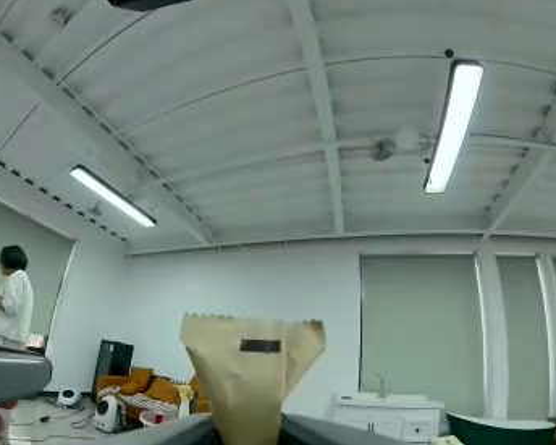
From the lens, the surface at (x=219, y=139) is about 2.2 m away.
Taking depth into account, the surface at (x=440, y=178) and the surface at (x=438, y=296) are 1.6 m apart.
The z-distance from the camera to the surface at (x=438, y=296) is 2.6 m.
Seen from the camera, the surface at (x=109, y=256) lies at a depth of 3.7 m.
Of the two, the surface at (x=440, y=178) and the surface at (x=63, y=319), the farther is the surface at (x=63, y=319).
